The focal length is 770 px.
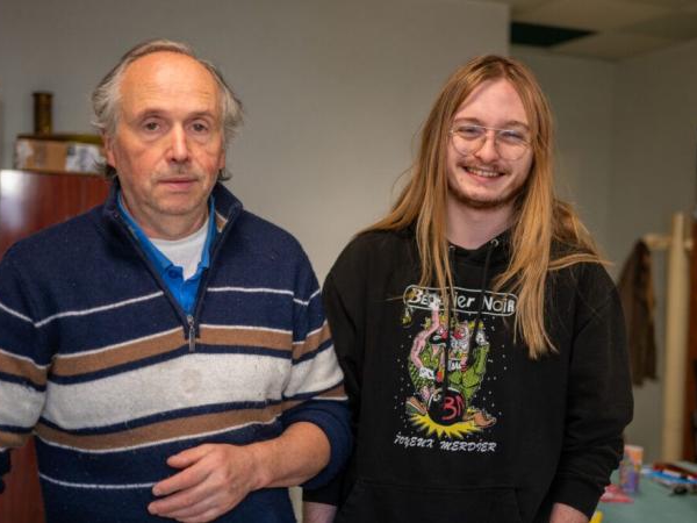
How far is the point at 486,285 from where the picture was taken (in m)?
1.53

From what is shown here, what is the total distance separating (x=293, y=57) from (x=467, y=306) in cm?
273

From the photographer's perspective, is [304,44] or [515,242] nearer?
[515,242]

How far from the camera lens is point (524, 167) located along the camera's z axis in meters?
1.49

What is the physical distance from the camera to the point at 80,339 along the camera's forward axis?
1101 millimetres

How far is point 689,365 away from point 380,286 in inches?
131

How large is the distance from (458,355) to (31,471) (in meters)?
2.13

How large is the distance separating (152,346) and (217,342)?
96 millimetres

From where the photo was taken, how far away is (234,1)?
3818 millimetres

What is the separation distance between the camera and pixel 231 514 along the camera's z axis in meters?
1.16

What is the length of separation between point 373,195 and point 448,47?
36.4 inches

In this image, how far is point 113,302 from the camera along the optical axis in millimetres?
1127

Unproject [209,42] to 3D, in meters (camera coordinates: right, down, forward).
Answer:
(-0.68, -1.08, 3.78)

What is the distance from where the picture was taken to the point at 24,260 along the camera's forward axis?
3.61 feet

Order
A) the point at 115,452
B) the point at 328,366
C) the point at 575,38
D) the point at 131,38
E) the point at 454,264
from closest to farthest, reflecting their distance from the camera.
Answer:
1. the point at 115,452
2. the point at 328,366
3. the point at 454,264
4. the point at 131,38
5. the point at 575,38

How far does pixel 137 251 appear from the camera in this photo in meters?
1.16

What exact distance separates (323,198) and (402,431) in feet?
8.82

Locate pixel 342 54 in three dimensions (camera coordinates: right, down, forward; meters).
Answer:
(-0.03, -1.09, 4.04)

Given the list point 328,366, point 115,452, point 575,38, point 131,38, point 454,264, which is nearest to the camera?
point 115,452

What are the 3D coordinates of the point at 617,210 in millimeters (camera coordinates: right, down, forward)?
(1914, -359, 5457)

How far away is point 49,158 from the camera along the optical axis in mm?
3062

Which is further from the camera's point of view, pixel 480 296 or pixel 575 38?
pixel 575 38

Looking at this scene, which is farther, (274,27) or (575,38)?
(575,38)
